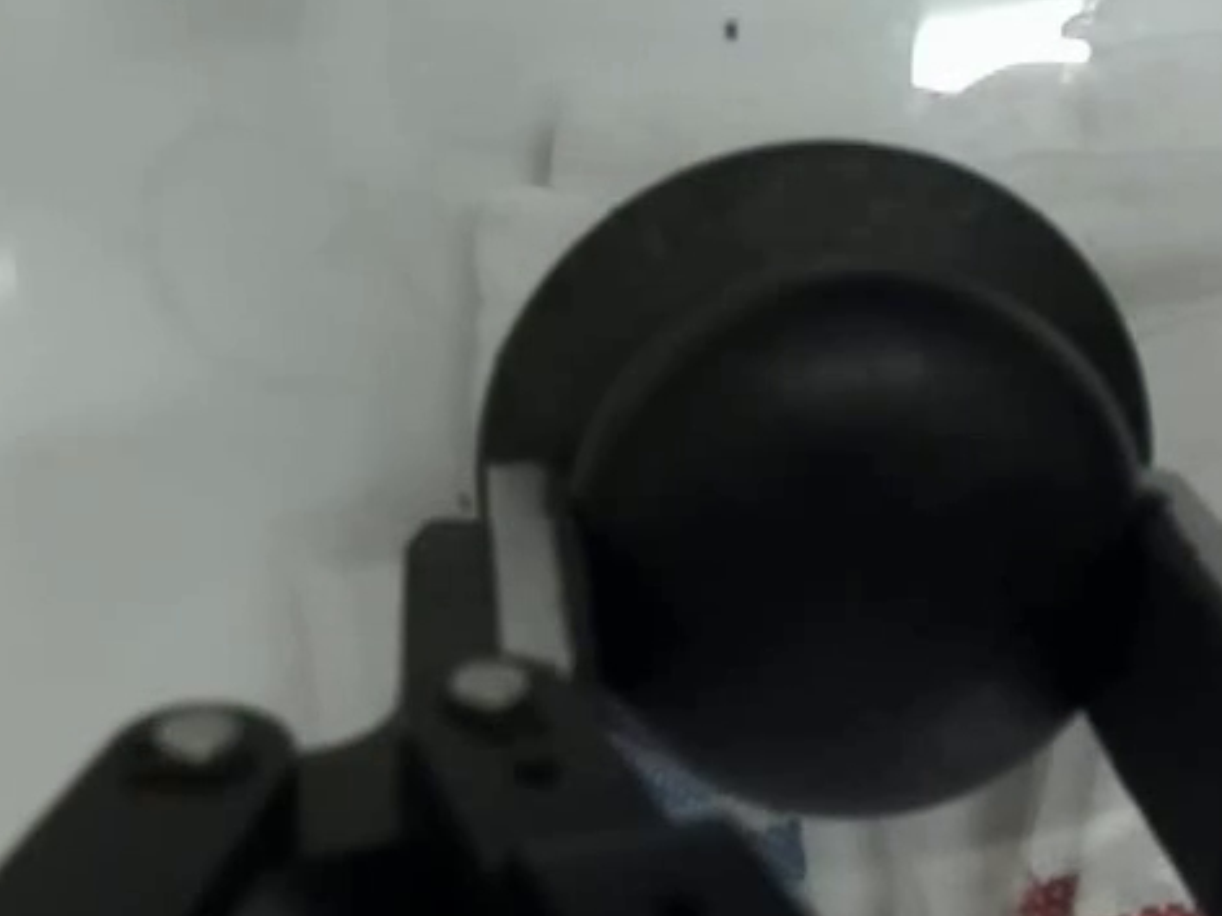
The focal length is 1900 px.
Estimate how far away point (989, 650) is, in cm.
15.3
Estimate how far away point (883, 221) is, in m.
0.162
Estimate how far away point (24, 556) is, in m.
0.235
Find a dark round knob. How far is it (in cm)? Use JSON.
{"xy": [857, 460], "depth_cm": 14.9}
